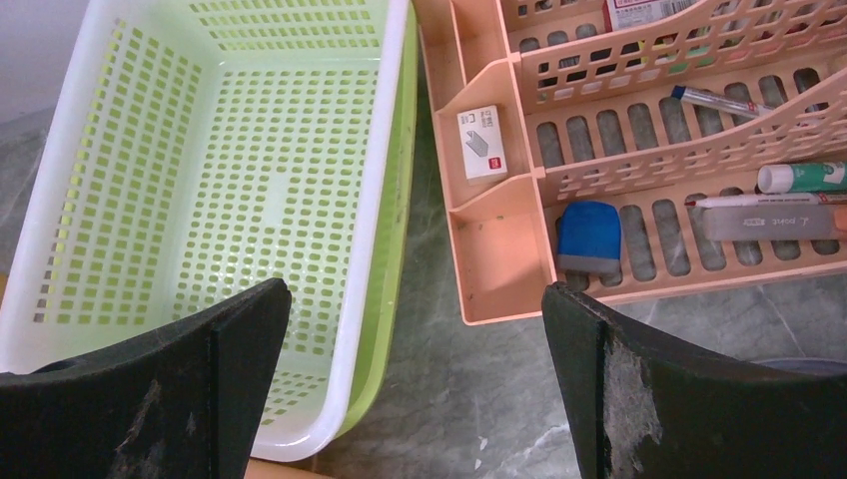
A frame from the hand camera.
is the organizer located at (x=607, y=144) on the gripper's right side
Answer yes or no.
yes
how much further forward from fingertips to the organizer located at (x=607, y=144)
Estimated 7.8 in.
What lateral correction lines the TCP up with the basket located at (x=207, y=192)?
It's 8.0 in left.
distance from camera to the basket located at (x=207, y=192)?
Looks like 15.8 in.
